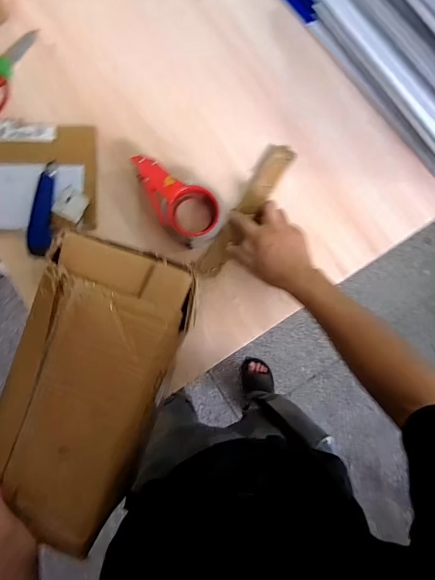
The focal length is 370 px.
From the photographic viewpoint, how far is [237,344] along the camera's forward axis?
60.4cm

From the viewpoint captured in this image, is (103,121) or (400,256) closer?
(103,121)

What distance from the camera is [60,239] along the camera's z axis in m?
0.37

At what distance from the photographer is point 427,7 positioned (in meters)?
0.46

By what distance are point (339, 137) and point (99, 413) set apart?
0.57 meters

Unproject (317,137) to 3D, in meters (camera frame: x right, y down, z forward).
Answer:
(0.172, -0.263, 0.631)

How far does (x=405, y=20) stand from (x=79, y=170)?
20.56 inches

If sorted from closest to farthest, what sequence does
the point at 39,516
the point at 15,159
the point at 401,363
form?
1. the point at 39,516
2. the point at 401,363
3. the point at 15,159

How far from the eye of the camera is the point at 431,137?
57.4 cm

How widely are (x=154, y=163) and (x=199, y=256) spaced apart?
0.16 meters

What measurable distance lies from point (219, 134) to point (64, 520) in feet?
1.86

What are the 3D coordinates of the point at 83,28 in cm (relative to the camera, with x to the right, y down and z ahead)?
(-22.4, -43.4, 60.7)

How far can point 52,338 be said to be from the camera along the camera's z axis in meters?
0.36

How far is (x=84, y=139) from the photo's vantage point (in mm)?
610

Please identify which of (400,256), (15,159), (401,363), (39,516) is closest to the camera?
(39,516)

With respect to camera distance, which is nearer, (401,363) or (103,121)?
(401,363)

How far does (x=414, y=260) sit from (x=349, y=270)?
971 millimetres

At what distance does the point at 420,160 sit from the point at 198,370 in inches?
20.30

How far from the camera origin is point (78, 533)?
35.0 centimetres

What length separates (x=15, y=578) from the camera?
1.106 ft

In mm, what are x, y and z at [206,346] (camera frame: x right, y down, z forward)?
(-17, 91, 591)

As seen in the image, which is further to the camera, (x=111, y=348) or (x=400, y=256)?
(x=400, y=256)

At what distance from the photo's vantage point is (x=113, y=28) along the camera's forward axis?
0.61 meters
